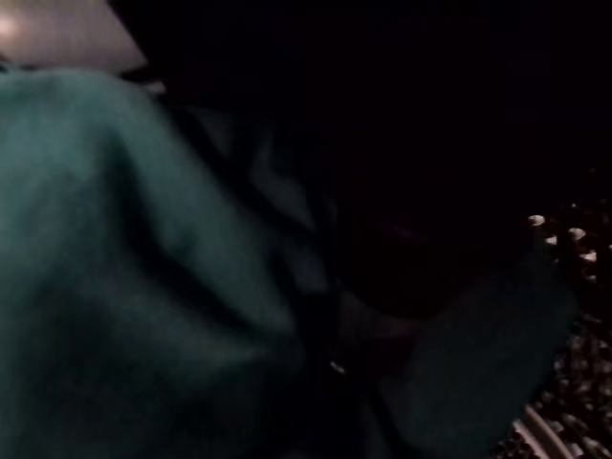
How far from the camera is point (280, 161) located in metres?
0.090

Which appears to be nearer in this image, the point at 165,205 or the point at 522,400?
the point at 165,205

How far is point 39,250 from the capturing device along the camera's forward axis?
0.170 feet

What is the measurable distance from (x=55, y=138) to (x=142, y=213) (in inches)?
0.84

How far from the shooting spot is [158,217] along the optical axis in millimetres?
67

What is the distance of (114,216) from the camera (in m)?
0.061

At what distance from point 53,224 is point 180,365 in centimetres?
3.6

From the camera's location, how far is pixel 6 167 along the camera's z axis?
0.053 m

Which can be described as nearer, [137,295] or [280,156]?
[137,295]

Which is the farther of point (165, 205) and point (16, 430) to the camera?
point (165, 205)

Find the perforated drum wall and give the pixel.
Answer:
(564, 421)

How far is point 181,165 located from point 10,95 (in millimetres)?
34

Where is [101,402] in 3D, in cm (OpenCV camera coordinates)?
(-3.9, 3.0, 5.4)

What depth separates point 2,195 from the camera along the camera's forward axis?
0.051 meters

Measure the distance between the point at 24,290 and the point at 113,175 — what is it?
27mm

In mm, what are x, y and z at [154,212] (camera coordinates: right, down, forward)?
(-37, -6, 67)

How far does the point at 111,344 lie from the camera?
2.23 inches

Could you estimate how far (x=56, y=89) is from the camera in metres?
0.062
